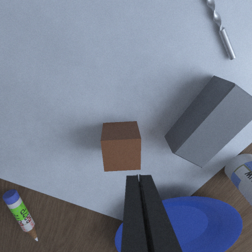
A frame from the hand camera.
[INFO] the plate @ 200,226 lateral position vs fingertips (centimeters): 12.4 right
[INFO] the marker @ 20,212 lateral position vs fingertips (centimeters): 15.5 left
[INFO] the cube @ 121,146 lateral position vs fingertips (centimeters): 1.2 left
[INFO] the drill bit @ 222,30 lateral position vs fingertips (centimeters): 7.5 right
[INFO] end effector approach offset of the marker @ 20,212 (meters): 0.063
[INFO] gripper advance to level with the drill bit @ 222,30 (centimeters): 8.3
